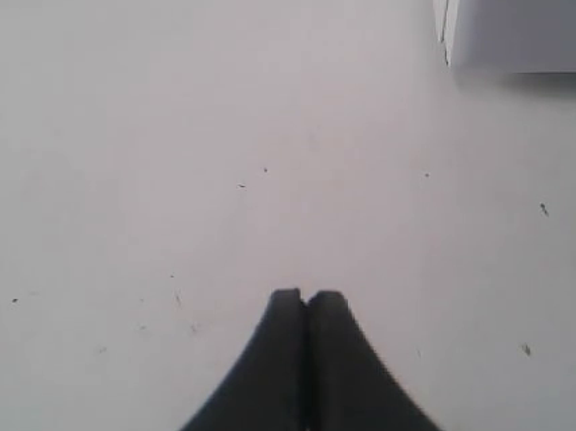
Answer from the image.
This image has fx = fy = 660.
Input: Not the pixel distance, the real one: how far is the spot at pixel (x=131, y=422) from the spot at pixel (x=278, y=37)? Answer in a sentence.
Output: The spot at pixel (x=131, y=422) and the spot at pixel (x=278, y=37) sit about 10.1 in from each other.
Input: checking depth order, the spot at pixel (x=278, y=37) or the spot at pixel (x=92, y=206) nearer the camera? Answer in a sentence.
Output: Of the spot at pixel (x=278, y=37) and the spot at pixel (x=92, y=206), the one in front from the camera's view is the spot at pixel (x=92, y=206).
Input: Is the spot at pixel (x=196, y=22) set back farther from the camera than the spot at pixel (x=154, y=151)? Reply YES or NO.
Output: YES
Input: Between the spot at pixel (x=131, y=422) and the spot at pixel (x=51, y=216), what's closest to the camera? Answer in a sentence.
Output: Out of the spot at pixel (x=131, y=422) and the spot at pixel (x=51, y=216), closest to the camera is the spot at pixel (x=131, y=422).
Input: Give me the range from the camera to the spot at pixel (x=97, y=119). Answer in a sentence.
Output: Seen from the camera, the spot at pixel (x=97, y=119) lies at a depth of 14.6 in.
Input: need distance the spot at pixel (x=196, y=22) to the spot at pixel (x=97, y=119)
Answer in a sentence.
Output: Going straight from the spot at pixel (x=196, y=22) to the spot at pixel (x=97, y=119) covers 4.3 in.
